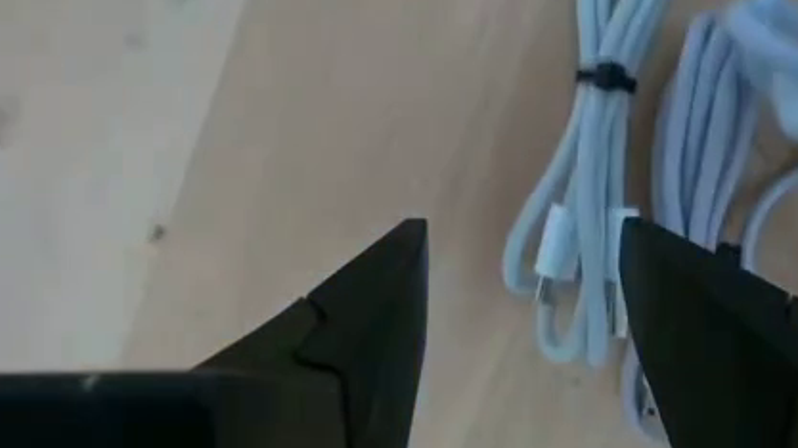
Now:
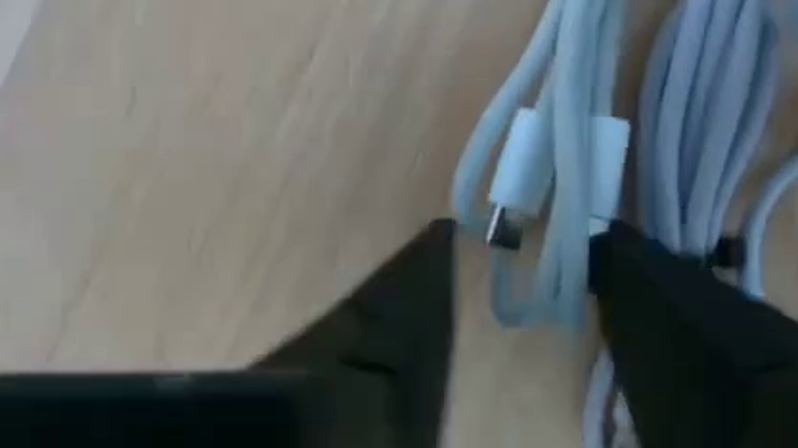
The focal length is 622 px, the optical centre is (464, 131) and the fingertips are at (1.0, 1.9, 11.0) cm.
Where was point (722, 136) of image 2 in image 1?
[710, 174]
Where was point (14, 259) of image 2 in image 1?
[204, 285]
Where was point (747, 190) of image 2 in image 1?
[742, 202]
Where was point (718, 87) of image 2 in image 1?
[704, 140]
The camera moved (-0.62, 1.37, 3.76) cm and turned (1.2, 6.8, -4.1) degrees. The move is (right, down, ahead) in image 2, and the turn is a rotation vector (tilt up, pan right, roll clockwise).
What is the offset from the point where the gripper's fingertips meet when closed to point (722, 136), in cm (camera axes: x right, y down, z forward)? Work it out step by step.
In image 1: (710, 174)
Lens distortion: small
Corrected for the turn = (710, 174) rotated by (-1.2, -6.8, 4.1) degrees = (625, 200)
Shift in x = 625 - 722 = -97 px
Pixels from centre = 625 - 464 = 161 px
Depth = (focal length * move right - pixels from centre * move ahead) / shift = (622 * (-0.62) - 161 * 3.76) / (-97) = (-385.64 - 605.36) / (-97) = -991 / (-97) = 10.2 cm
Right of the camera = (x - centre x) * depth / focal length = (722 - 464) * 10.2 / 622 = 4.2 cm
Down from the camera = (y - centre y) * depth / focal length = (136 - 131) * 10.2 / 622 = 0.1 cm
Offset = (right, down, depth) - fingertips = (4.2, 0.1, 10.2) - (1.0, 1.9, 11.0) = (3.2, -1.8, -0.8) cm
Between the fingers? no
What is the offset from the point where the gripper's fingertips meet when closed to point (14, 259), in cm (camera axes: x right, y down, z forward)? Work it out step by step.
In image 1: (204, 285)
Lens distortion: small
Corrected for the turn = (204, 285) rotated by (-1.2, -6.8, 4.1) degrees = (99, 286)
Shift in x = 99 - 14 = 85 px
Pixels from centre = 99 - 464 = -365 px
Depth = (focal length * move right - pixels from centre * move ahead) / shift = (622 * (-0.62) - (-365) * 3.76) / 85 = (-385.64 - (-1372.4)) / 85 = 986.76 / 85 = 11.6 cm
Right of the camera = (x - centre x) * depth / focal length = (14 - 464) * 11.6 / 622 = -8.4 cm
Down from the camera = (y - centre y) * depth / focal length = (259 - 131) * 11.6 / 622 = 2.4 cm
Offset = (right, down, depth) - fingertips = (-8.4, 2.4, 11.6) - (1.0, 1.9, 11.0) = (-9.4, 0.5, 0.6) cm
Between the fingers? no
